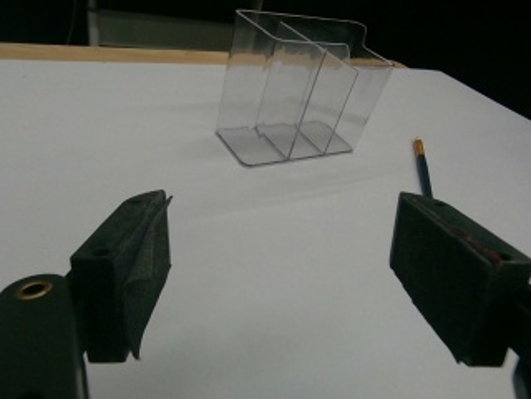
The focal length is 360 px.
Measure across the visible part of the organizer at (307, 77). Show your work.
Actual size ≈ 13.3 cm
Edges: (224, 85), (376, 102)
Size in pixels = sqrt((376 - 224)^2 + (102 - 85)^2) = 153 px
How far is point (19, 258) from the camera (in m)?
0.178
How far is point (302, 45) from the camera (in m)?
0.237
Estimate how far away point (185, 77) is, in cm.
40.5
